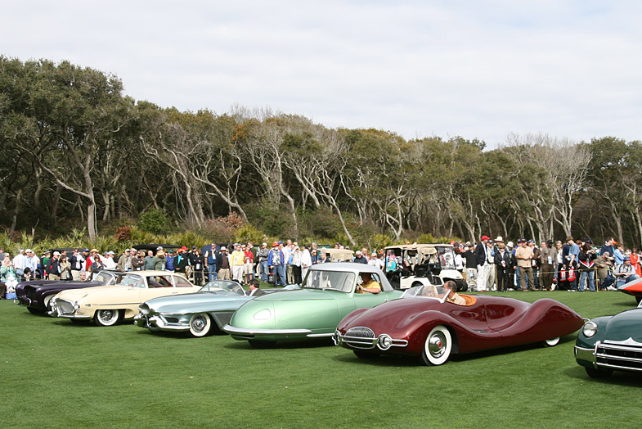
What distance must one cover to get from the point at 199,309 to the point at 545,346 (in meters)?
6.83

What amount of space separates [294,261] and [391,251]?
14.7ft

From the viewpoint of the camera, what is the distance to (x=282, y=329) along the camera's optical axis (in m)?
12.0

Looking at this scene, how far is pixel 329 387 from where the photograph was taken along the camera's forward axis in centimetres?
861

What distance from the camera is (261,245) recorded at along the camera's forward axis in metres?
33.2

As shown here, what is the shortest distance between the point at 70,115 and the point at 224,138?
576 inches

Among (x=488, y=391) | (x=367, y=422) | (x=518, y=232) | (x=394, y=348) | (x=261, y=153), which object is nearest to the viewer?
(x=367, y=422)

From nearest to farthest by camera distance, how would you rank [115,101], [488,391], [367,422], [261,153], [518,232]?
[367,422] → [488,391] → [115,101] → [261,153] → [518,232]

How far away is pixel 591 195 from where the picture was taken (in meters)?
69.7

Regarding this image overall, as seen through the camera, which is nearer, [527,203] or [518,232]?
[527,203]

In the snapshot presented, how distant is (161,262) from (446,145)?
41.4 metres

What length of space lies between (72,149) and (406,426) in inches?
1777

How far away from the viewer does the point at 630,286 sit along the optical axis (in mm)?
17133

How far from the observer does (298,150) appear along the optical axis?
55.8 m

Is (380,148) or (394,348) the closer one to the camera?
(394,348)

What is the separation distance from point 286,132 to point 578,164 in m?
28.7

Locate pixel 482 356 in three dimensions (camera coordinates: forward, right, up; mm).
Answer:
(10673, 2559, -2243)

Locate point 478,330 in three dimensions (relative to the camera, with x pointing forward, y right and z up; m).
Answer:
(10.36, 2.42, -1.77)

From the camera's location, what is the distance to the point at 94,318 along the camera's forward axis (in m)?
16.7

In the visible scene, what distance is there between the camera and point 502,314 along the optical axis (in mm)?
10876

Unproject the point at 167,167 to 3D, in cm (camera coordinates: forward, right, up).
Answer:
(6060, -1347, 412)

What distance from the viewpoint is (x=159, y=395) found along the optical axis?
8.37 meters

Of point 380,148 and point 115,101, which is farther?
point 380,148
